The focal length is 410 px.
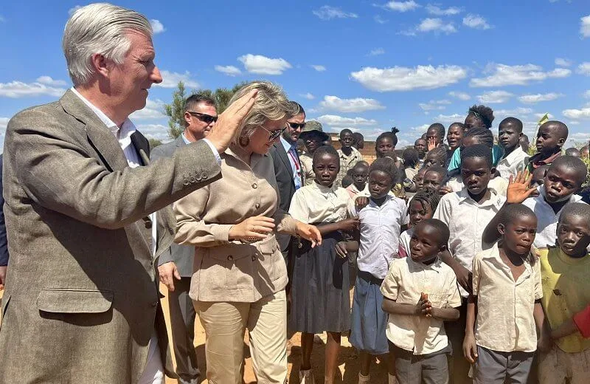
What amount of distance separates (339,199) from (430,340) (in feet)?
4.46

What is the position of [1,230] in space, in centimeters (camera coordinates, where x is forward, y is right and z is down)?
(342, -243, 32)

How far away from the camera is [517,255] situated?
261cm

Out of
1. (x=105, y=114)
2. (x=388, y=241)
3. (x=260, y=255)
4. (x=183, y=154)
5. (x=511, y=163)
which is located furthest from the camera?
(x=511, y=163)

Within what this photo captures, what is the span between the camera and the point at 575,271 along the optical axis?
8.46 ft

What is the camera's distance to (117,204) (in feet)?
3.60

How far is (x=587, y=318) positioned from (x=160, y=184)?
2505 mm

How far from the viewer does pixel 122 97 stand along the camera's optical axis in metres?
1.39

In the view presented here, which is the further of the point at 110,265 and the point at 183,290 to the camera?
the point at 183,290

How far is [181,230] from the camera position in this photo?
211cm

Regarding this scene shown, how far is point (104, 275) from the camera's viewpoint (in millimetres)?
1328

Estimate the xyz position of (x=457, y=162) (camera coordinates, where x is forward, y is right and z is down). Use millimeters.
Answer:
(4555, 1794, -329)

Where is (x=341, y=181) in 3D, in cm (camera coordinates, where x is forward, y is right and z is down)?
(622, 69, -16)

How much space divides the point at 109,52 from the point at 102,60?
1.7 inches

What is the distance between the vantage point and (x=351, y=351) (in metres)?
4.31

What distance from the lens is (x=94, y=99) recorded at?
1385 millimetres

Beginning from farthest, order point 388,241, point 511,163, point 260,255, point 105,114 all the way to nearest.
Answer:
point 511,163 > point 388,241 > point 260,255 > point 105,114

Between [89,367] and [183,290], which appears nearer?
[89,367]

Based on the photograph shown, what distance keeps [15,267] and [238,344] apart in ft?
4.16

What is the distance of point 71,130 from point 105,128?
129 mm

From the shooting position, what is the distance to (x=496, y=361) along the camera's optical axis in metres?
2.56

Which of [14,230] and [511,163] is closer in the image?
[14,230]

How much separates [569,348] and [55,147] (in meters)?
2.97
